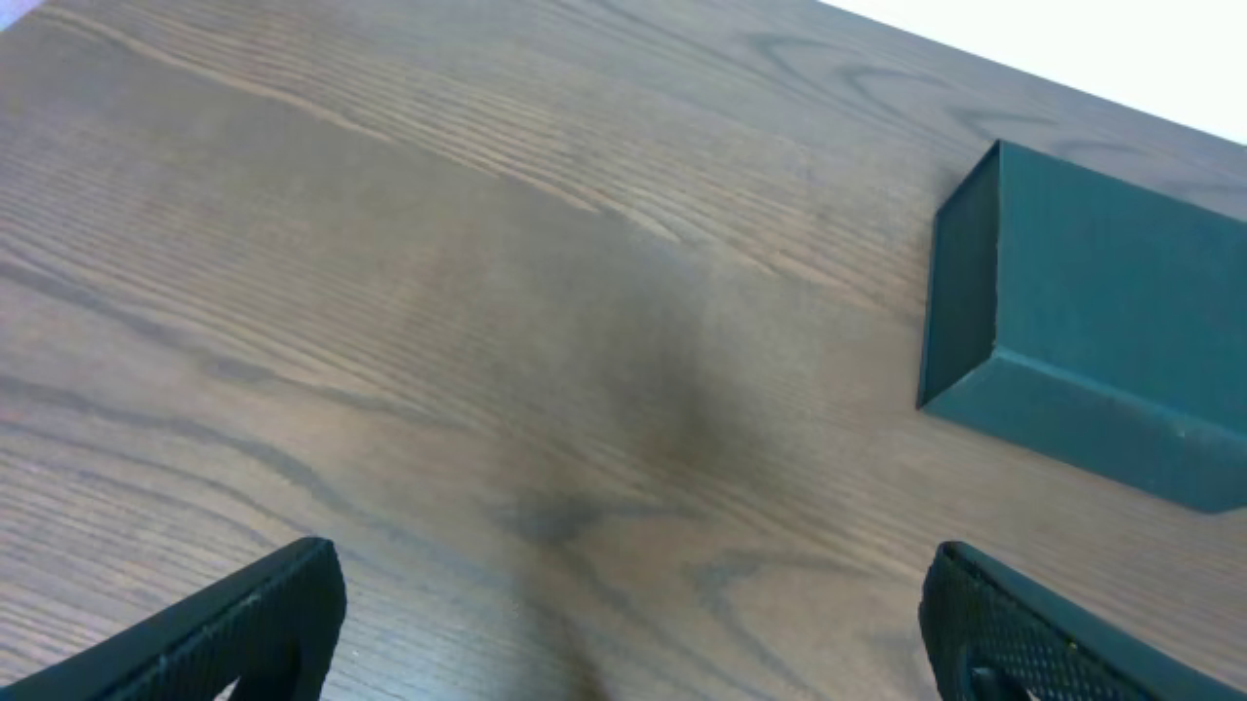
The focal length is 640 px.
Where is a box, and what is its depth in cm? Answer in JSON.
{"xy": [1084, 349], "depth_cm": 34.5}
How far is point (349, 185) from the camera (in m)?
0.428
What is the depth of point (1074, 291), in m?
0.364
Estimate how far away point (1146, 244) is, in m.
0.393
